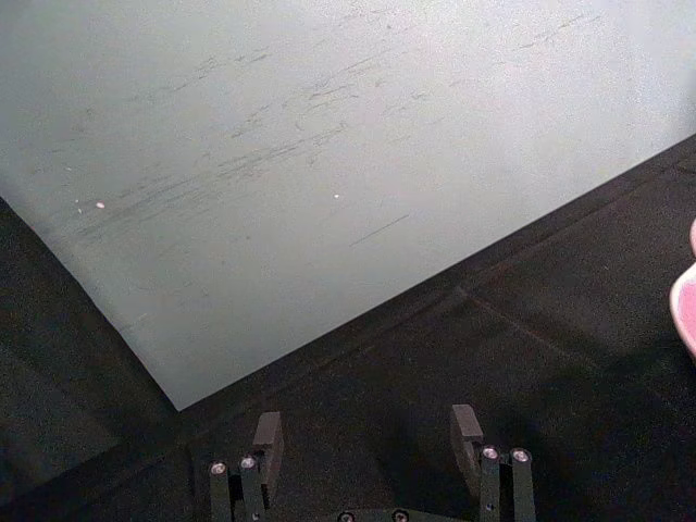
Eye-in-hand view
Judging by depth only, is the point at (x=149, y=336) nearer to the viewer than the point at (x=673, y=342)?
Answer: No.
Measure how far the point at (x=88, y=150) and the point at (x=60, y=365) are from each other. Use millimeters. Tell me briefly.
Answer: ~292 millimeters
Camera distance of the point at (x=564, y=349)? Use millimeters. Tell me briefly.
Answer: Approximately 315 millimeters.
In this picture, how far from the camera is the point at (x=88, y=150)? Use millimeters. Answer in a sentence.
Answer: I'd estimate 580 millimeters.
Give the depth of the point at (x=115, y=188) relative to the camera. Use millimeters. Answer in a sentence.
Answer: The depth is 604 millimeters.
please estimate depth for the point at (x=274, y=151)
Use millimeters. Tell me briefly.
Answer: 662 millimeters.
